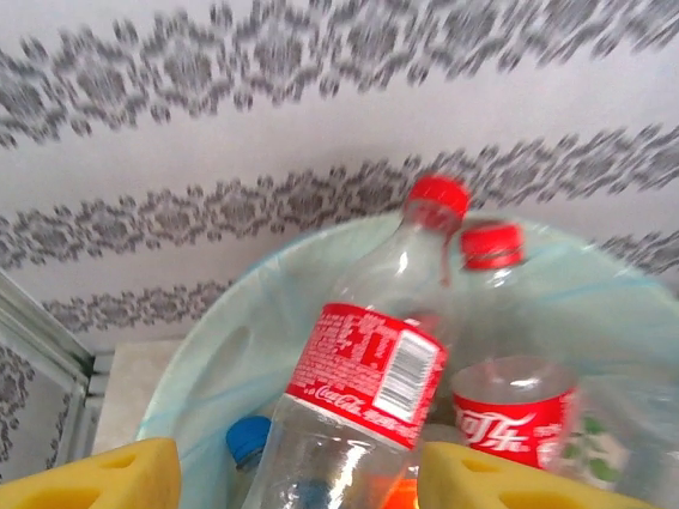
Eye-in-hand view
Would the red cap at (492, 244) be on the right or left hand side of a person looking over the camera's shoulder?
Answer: Right
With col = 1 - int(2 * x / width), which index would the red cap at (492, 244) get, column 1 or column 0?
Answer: Column 0
